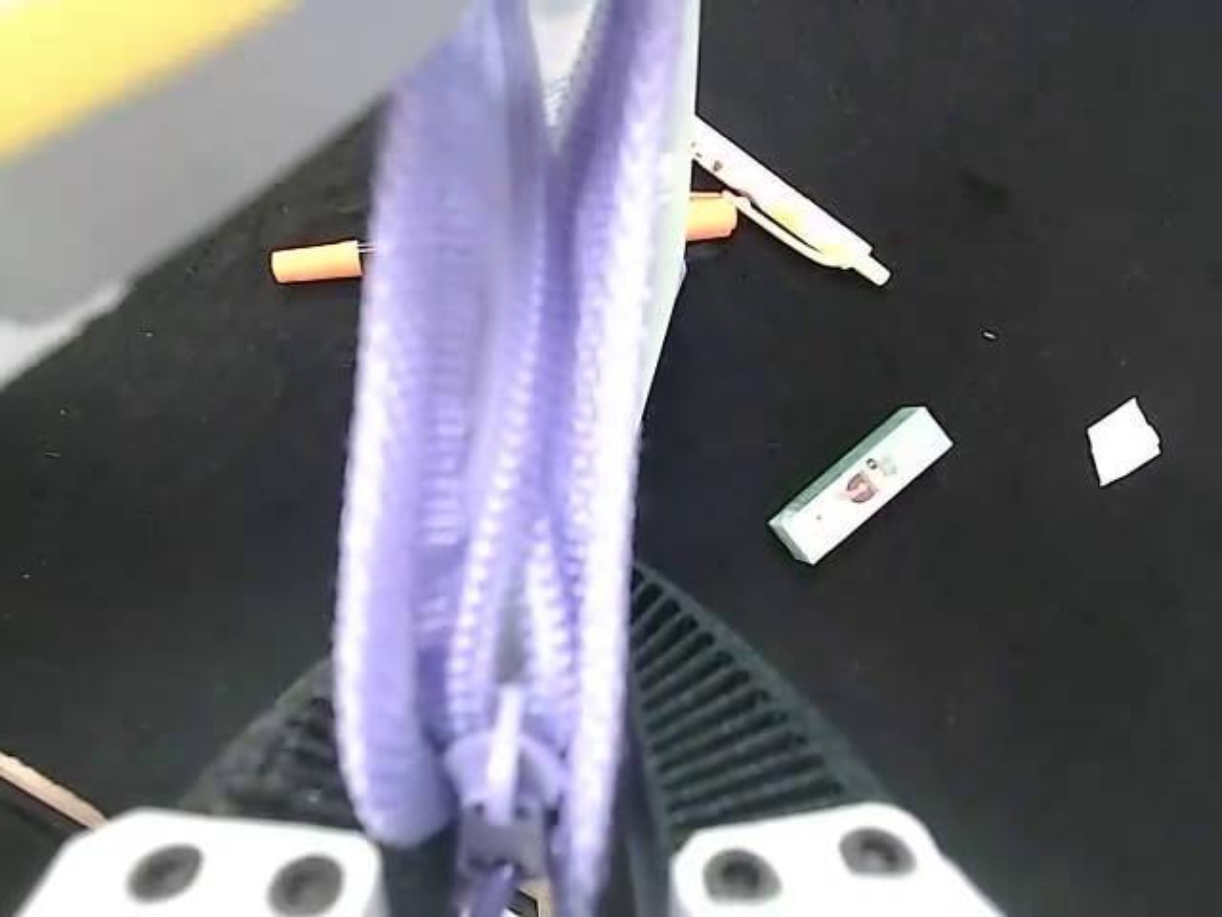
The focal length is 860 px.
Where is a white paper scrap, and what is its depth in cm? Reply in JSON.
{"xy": [1123, 438], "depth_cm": 29.5}
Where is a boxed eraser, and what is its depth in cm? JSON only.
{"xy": [860, 486], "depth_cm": 27.6}
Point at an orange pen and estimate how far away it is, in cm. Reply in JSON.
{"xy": [316, 262], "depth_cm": 26.8}
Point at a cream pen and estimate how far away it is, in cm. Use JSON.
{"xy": [795, 201], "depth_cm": 27.6}
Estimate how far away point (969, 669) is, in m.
0.291
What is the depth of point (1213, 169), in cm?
29.8
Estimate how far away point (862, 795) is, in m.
0.084
